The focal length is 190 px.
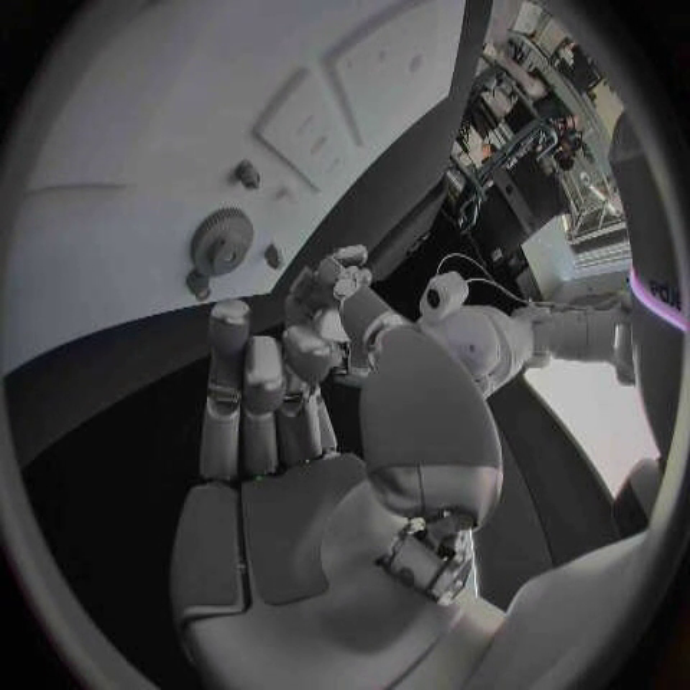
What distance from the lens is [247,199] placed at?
0.14m

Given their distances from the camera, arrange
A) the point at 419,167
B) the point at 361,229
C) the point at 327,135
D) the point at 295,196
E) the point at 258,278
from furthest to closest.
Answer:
the point at 361,229, the point at 419,167, the point at 258,278, the point at 295,196, the point at 327,135

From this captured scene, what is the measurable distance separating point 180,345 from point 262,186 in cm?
21.8

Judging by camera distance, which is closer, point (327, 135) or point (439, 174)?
point (327, 135)

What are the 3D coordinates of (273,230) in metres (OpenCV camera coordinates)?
(-0.076, -0.106, 0.205)

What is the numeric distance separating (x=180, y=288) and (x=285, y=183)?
13.2cm

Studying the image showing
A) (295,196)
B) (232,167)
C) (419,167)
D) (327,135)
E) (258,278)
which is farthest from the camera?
(419,167)

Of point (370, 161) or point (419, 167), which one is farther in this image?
point (419, 167)

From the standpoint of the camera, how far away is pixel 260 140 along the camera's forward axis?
0.10m

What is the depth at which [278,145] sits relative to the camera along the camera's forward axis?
112 millimetres

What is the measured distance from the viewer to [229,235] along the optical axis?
0.452 feet

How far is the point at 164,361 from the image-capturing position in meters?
0.21

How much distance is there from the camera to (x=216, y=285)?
7.75 inches

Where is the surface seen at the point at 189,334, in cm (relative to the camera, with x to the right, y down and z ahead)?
(-21.5, -1.1, 22.8)

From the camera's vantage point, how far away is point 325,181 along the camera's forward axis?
0.632 feet

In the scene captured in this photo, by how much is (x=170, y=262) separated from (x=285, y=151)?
0.12 metres

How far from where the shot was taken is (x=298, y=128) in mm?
110

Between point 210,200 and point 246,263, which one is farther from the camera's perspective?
point 246,263

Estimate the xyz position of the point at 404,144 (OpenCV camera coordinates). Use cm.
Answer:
(10.2, -25.0, 23.2)

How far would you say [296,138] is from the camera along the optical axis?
0.12 metres

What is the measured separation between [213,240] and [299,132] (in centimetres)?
9.8

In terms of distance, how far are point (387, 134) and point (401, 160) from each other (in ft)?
0.37

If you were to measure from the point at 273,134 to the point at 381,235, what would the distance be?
1.818ft
